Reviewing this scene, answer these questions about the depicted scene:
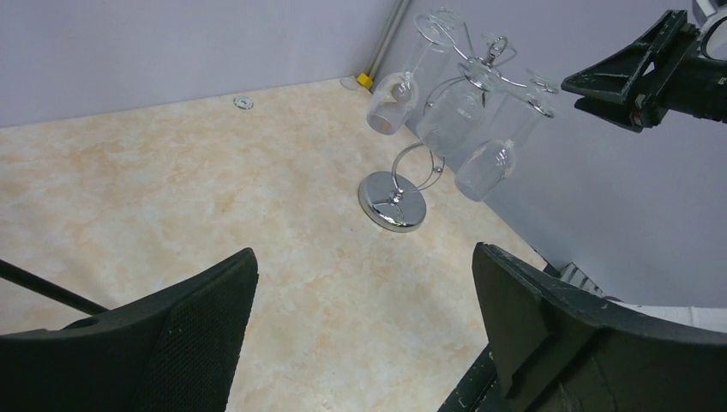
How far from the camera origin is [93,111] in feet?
2.00

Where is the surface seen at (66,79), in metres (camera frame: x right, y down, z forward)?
(-0.453, -0.189, 0.547)

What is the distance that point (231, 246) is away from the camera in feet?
1.84

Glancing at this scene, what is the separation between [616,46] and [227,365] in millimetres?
839

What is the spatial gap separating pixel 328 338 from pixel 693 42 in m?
0.56

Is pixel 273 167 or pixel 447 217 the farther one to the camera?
pixel 447 217

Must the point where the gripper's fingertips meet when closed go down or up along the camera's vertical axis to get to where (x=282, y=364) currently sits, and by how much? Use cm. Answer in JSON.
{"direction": "down", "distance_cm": 18.8}

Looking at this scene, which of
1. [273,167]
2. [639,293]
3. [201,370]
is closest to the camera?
[201,370]

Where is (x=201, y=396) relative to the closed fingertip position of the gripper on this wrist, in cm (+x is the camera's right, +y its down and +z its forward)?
(-4.4, 3.1, -5.3)

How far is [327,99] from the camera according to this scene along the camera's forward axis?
91.4 cm

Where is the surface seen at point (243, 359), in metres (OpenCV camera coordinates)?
(-0.160, 0.194, 0.468)

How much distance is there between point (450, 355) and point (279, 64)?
68.1cm

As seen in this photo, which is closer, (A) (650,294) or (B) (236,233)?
(B) (236,233)

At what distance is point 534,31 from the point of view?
770 mm

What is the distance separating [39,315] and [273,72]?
610mm

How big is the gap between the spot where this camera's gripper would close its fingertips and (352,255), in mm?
499

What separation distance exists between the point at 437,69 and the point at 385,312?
384 mm

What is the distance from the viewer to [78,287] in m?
0.44

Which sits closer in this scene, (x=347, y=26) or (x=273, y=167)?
(x=273, y=167)

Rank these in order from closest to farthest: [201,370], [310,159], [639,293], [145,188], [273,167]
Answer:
[201,370]
[145,188]
[273,167]
[310,159]
[639,293]

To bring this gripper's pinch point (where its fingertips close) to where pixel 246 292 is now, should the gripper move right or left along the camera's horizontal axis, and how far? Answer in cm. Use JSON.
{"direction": "left", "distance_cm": 4.4}

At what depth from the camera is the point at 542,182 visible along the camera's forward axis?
2.847ft

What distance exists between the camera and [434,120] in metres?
0.50

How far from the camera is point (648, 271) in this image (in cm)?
78.0

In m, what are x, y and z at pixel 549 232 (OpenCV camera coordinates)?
(0.437, 0.064, 0.897)

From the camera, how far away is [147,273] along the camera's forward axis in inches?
19.17

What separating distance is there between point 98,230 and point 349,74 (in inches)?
28.57
